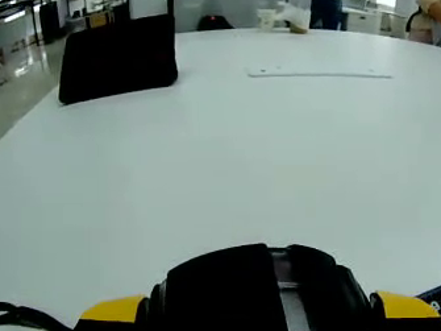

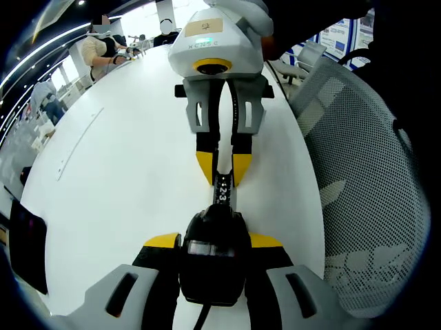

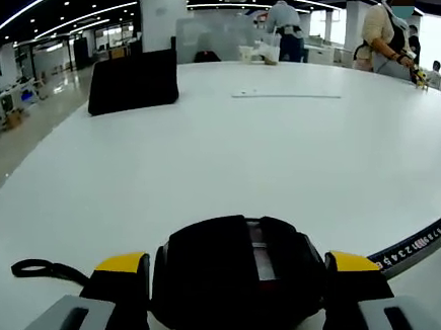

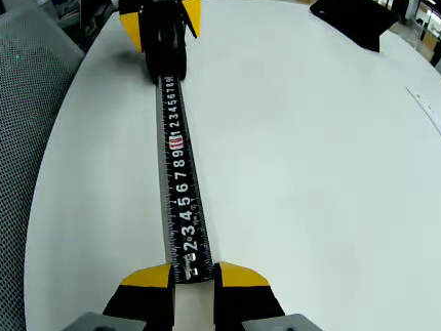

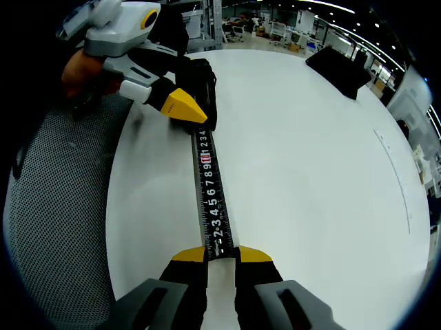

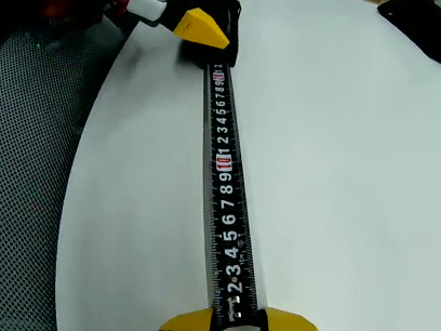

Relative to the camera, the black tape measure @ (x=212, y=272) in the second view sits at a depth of 3 in.
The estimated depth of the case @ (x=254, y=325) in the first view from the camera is 3 in.
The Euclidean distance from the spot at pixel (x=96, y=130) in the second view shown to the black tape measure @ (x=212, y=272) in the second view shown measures 17 in.
